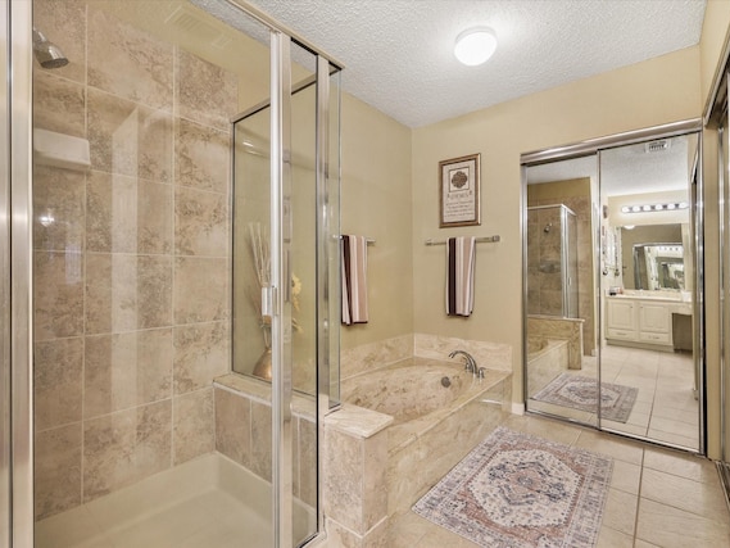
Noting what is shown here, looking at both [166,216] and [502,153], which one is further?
[502,153]

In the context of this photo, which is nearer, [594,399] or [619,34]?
[619,34]

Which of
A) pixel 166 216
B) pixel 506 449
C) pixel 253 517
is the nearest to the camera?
pixel 253 517

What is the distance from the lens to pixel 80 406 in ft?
4.83

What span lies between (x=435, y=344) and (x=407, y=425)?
4.42 feet

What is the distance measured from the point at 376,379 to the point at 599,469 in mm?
1423

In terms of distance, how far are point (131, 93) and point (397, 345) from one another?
7.97 ft

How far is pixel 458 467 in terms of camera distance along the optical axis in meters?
1.95

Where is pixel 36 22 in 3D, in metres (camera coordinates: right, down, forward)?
(-0.80, -0.61, 0.89)

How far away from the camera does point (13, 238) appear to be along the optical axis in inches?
31.7

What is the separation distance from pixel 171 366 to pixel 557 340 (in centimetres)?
256

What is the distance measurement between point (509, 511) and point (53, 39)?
2560mm

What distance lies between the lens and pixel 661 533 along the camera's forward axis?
1430mm

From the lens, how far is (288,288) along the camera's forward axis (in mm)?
1382

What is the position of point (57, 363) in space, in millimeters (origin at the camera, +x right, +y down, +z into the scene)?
(-1183, 346, 1400)

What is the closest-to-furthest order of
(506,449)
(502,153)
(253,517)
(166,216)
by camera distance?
(253,517) → (166,216) → (506,449) → (502,153)

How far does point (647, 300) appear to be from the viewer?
7.34ft

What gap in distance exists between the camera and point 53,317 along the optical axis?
138cm

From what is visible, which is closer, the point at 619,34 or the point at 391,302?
the point at 619,34

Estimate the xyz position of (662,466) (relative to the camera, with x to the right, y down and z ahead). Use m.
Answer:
(1.67, 1.08, 1.92)

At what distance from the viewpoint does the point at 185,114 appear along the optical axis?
5.92ft

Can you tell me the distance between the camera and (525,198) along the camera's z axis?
2694mm

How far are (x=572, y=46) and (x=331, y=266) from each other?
78.6 inches
